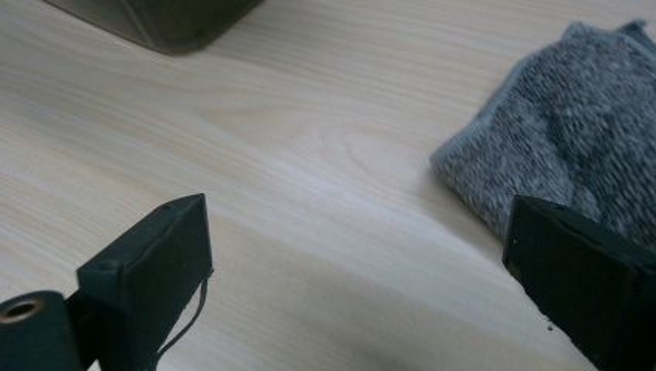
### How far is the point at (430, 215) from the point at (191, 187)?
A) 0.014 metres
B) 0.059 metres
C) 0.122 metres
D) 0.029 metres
C

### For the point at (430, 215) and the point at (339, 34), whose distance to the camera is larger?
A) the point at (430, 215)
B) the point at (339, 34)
B

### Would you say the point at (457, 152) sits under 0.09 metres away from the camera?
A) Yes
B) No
B

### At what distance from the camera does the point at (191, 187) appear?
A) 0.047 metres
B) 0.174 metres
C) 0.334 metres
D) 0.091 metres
B

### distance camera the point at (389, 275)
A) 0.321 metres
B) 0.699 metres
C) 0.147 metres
C

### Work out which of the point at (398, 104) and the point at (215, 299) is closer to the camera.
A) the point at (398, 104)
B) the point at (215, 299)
B

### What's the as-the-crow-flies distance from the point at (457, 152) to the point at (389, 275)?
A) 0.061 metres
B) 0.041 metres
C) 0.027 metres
A

